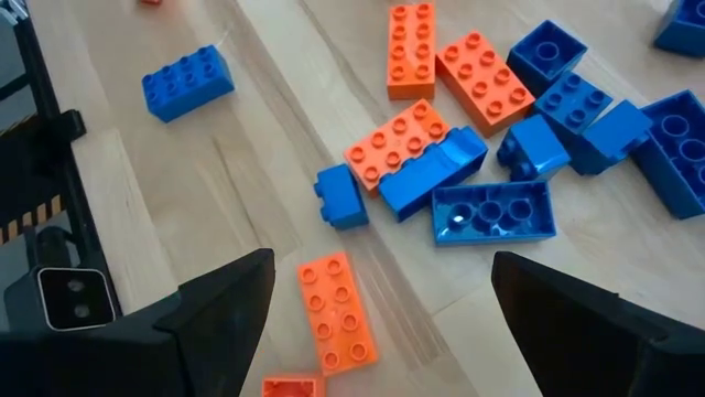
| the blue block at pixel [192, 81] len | 6.5 centimetres |
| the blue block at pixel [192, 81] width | 3.7 centimetres |
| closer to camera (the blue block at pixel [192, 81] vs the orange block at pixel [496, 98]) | the orange block |
